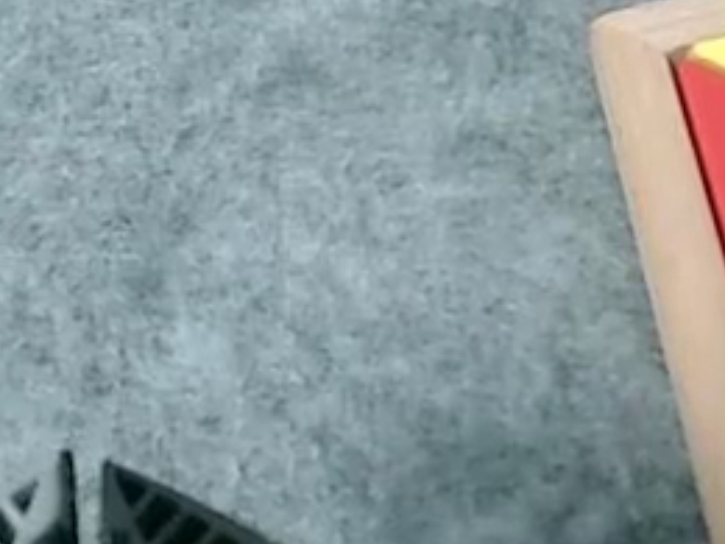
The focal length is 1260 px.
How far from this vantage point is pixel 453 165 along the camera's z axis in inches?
7.79

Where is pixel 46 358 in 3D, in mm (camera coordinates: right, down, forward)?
(-51, 14, 201)

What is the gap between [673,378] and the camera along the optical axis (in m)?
0.176

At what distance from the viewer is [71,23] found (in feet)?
0.749

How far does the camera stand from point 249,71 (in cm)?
21.4

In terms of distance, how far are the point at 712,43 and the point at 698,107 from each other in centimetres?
1.2

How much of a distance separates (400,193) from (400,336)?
24 millimetres

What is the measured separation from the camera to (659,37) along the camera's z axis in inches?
7.67

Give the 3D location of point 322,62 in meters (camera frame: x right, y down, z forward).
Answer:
(-0.007, -0.035, 0.211)

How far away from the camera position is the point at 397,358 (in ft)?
0.613

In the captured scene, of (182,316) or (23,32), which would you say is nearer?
(182,316)

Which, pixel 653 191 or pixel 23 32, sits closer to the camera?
pixel 653 191

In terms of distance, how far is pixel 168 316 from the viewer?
19.9cm

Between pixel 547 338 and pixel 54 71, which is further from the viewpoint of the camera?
pixel 54 71

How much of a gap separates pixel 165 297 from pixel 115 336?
10mm

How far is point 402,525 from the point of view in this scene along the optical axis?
0.580 feet

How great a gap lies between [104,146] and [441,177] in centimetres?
6.0

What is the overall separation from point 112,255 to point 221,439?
39mm

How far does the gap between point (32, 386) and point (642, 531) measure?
9.6 centimetres

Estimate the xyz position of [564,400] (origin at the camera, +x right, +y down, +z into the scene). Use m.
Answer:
(0.028, 0.018, 0.179)

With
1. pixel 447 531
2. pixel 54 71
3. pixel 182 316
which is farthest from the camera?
pixel 54 71

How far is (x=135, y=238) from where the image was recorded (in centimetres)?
20.6

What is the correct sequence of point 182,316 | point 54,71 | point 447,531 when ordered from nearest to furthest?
1. point 447,531
2. point 182,316
3. point 54,71
